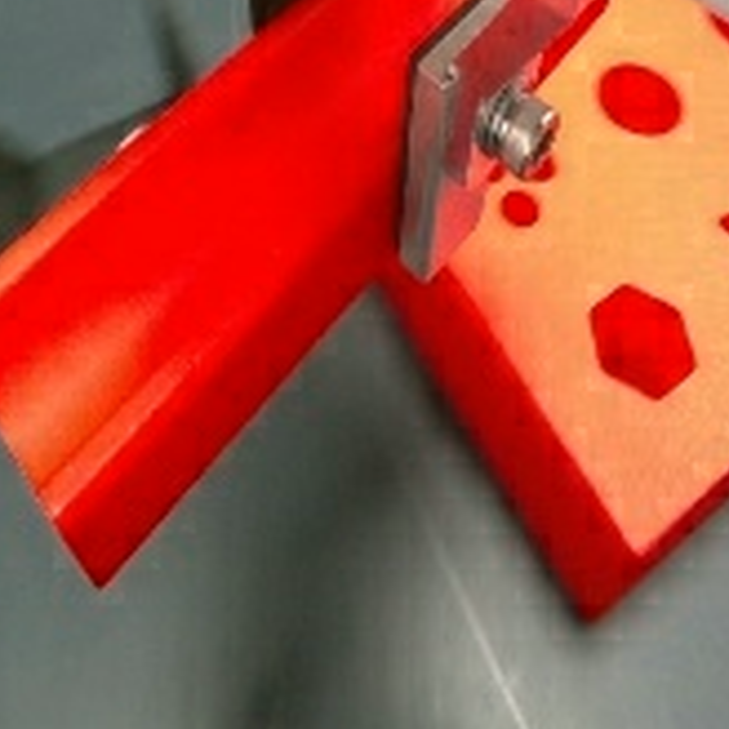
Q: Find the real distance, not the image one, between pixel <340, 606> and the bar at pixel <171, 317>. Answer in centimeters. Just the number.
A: 15.4
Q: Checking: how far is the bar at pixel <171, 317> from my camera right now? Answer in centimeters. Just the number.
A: 11.7
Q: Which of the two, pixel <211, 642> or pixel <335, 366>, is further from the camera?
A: pixel <335, 366>
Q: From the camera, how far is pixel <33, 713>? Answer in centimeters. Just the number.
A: 23.4
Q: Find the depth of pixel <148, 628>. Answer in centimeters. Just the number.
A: 24.7
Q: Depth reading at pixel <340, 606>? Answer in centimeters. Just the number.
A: 25.2
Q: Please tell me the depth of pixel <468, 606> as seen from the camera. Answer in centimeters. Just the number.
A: 25.4
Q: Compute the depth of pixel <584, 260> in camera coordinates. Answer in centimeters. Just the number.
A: 25.6
